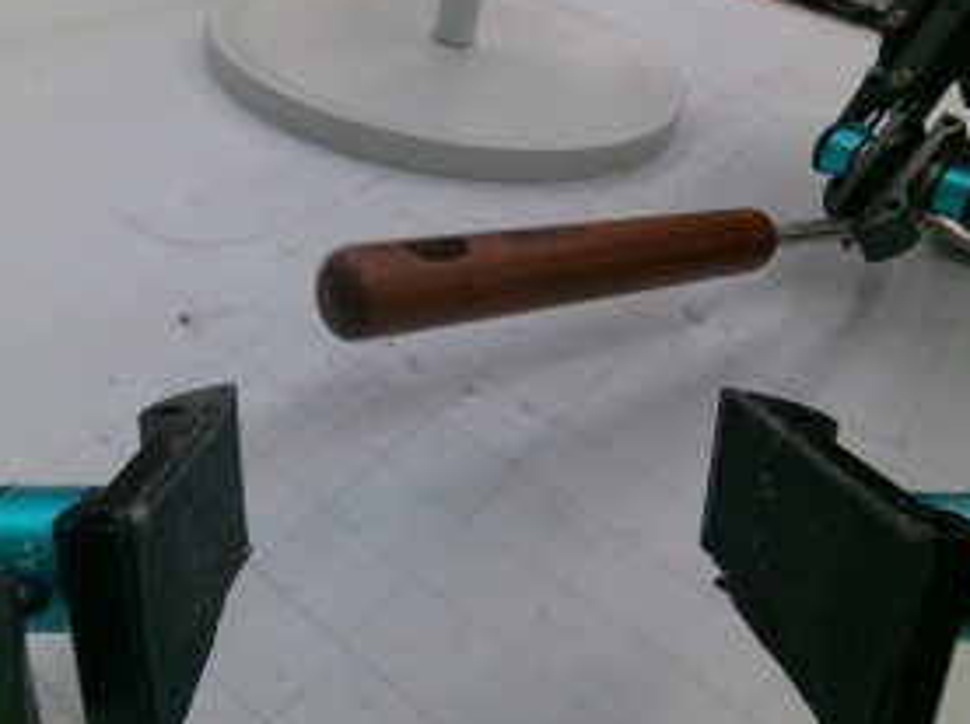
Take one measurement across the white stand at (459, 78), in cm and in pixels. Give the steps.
Real size ~ 19.6 cm
Endpoints: (210, 56), (684, 99)
Size in pixels = sqrt((684 - 210)**2 + (99 - 56)**2) = 476 px
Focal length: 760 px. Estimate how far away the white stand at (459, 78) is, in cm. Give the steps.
Depth = focal length * real size / size in pixels = 760 * 19.6 / 476 = 31.3 cm
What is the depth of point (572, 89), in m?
0.314
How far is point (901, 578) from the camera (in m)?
0.067
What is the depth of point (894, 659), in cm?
6.8
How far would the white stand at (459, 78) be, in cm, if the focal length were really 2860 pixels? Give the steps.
Depth = focal length * real size / size in pixels = 2860 * 19.6 / 476 = 117.8 cm
